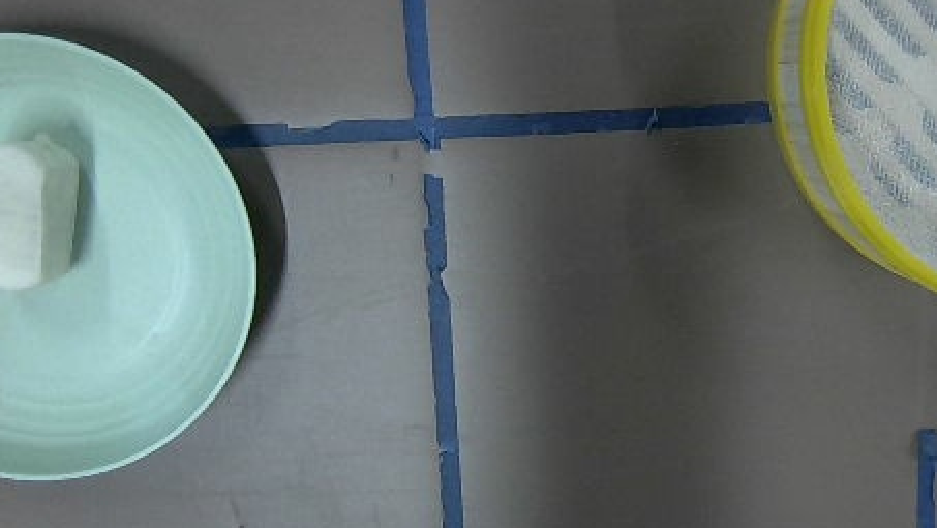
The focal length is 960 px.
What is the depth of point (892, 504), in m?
0.493
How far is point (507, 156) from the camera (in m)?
0.452
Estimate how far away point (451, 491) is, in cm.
47.9
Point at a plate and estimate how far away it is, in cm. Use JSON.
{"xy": [94, 365], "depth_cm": 45.3}
